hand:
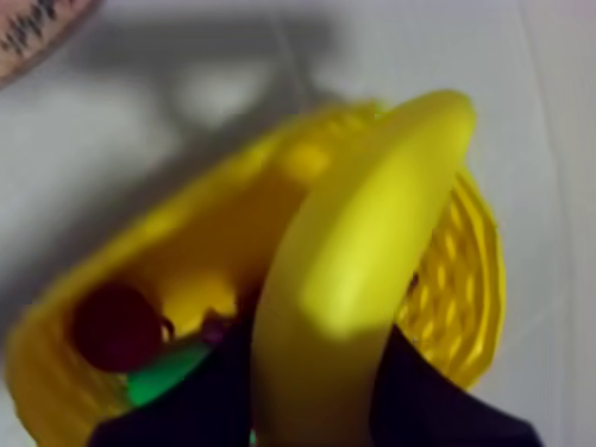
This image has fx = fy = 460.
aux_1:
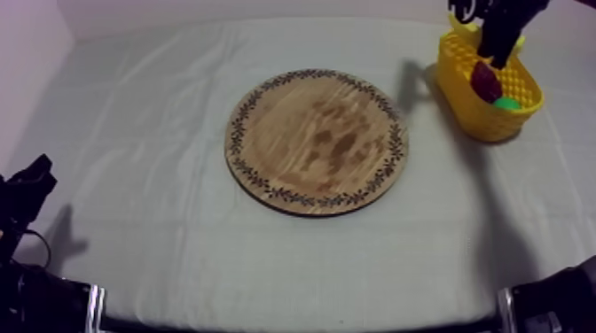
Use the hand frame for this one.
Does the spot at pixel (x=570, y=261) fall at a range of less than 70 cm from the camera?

Yes.

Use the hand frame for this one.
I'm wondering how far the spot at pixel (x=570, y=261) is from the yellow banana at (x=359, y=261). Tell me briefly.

About 37.7 cm apart.

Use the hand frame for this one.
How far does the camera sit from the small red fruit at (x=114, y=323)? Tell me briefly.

Roughly 19.0 cm.

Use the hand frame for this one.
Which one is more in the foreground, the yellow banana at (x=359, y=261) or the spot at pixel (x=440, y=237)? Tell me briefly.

I'd say the yellow banana at (x=359, y=261).

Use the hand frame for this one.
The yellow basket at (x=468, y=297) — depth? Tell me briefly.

Its depth is about 23.9 cm.

